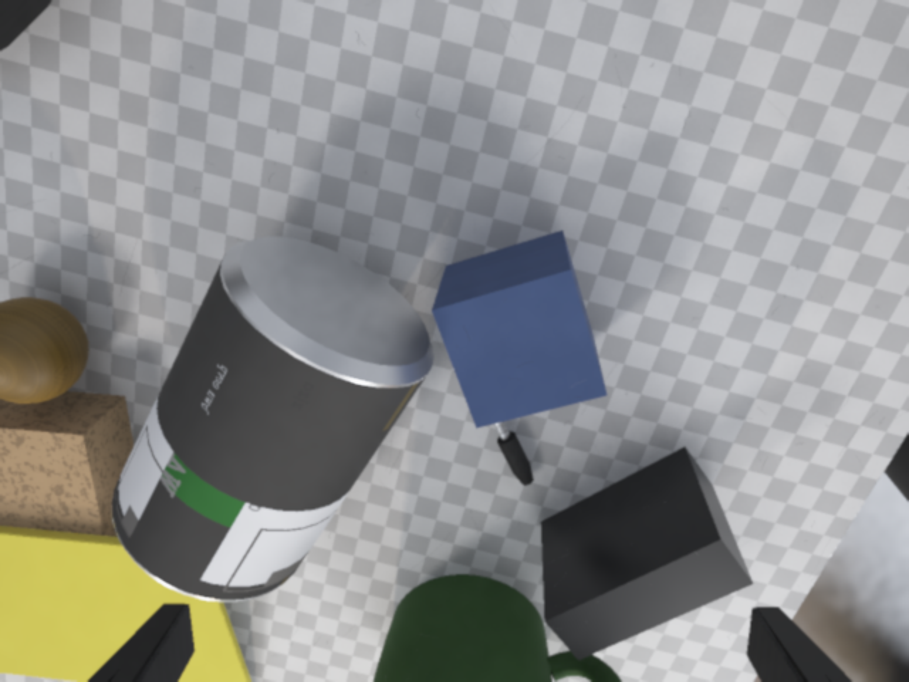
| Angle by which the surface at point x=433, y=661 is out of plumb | 2 degrees |
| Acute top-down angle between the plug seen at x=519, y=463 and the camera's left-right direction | 65 degrees |
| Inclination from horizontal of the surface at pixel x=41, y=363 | 48 degrees |
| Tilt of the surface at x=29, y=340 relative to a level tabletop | 51 degrees |
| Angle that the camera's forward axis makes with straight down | 25 degrees |
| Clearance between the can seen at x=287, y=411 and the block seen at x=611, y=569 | 8 cm |
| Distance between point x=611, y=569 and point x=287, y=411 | 13 cm |
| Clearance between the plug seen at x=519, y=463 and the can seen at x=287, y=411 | 4 cm |
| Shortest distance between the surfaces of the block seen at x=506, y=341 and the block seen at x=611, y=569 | 6 cm |
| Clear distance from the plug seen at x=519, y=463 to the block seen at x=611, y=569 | 2 cm |
